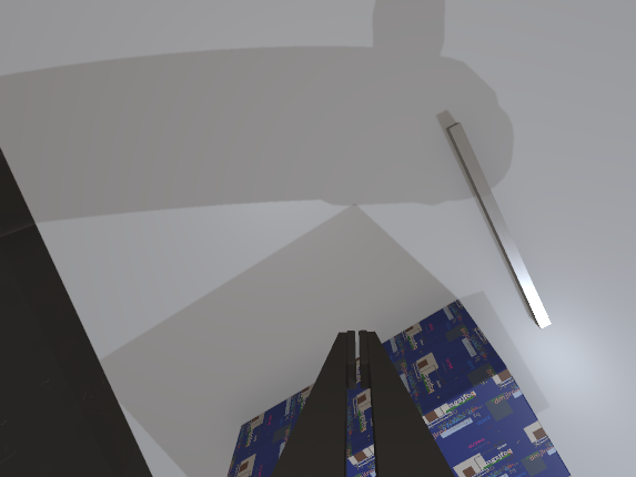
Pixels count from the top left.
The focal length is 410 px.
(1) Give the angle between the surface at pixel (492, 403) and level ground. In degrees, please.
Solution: 0
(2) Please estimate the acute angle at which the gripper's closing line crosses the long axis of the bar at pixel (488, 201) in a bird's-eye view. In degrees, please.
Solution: 64
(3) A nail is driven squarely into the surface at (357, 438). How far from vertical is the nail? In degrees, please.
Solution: 90
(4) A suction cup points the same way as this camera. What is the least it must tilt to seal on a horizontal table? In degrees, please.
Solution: 17
